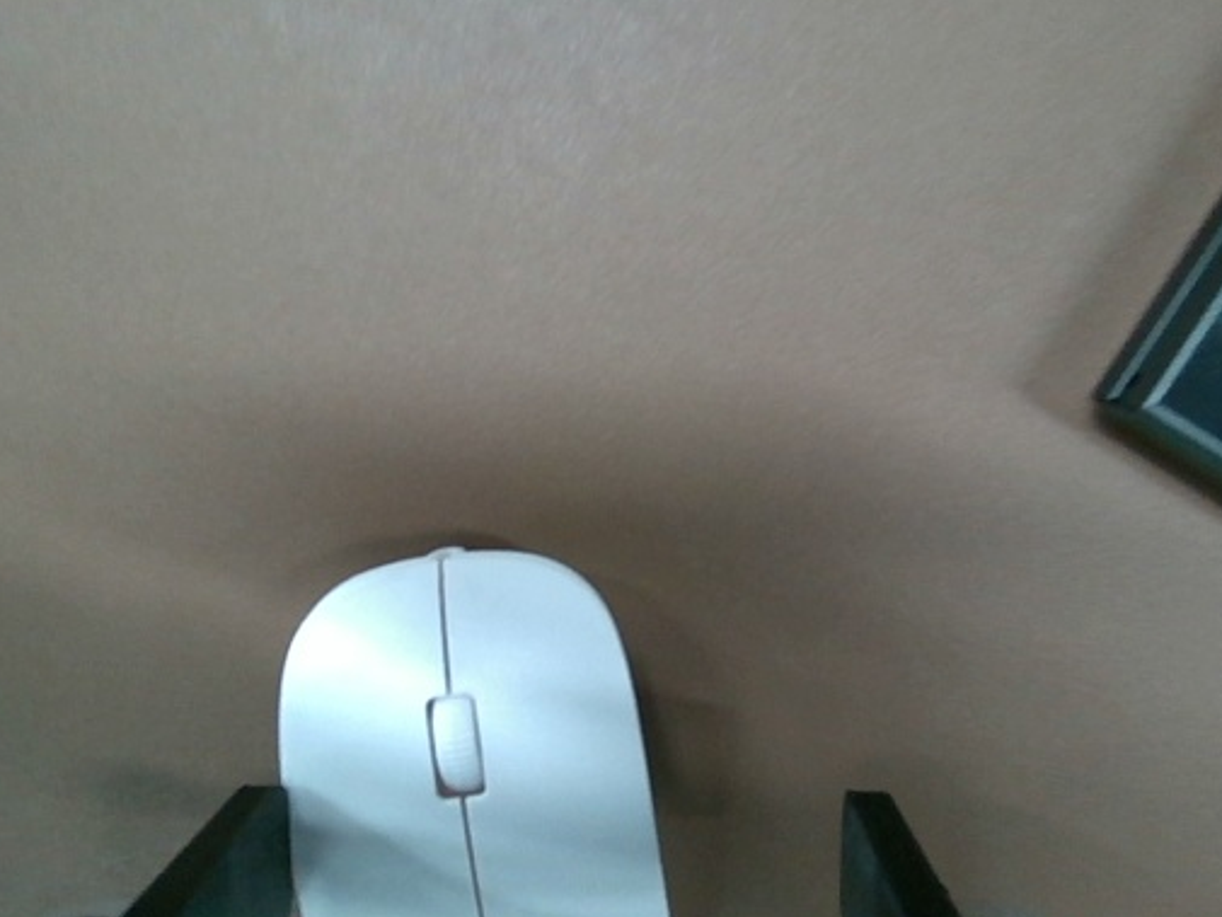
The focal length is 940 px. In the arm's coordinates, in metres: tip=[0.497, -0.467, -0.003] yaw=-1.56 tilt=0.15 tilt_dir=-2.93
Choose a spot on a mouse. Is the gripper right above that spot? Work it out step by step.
Mouse: at (477, 857)
Going straight down, the gripper lands at: (568, 812)
Offset right in the picture ≈ -0.014 m
Offset up in the picture ≈ 0.003 m
Picture right, in the arm's axes = (cos(yaw), sin(yaw)) = (cos(-1.56), sin(-1.56)) = (0.011, -1.000)
Picture up, in the arm's axes = (-sin(yaw), cos(yaw)) = (1.000, 0.011)
Move = offset right × picture right + offset up × picture up = -0.014 × (0.011, -1.000) + 0.003 × (1.000, 0.011) = (0.003, 0.014) m
Target = tip + move = (0.497, -0.467) + (0.003, 0.014) = (0.500, -0.453) m
Distance to move = √(0.003² + 0.014²) = 0.014 m
Lined up (within 0.02 m)? 0.014 < 0.02, so yes
